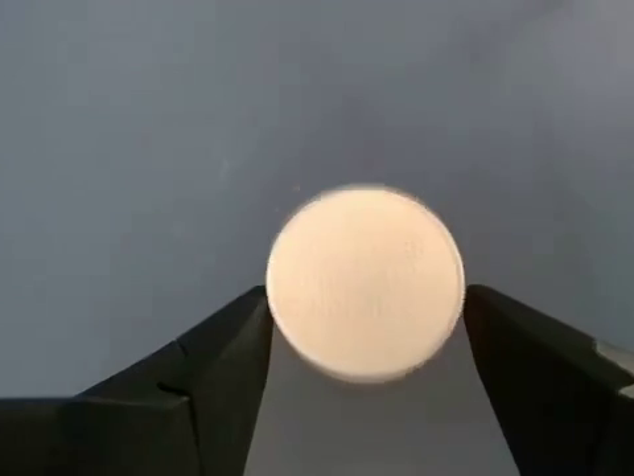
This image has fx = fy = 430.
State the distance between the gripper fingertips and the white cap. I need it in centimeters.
The fingertips are 1.6 cm from the white cap.
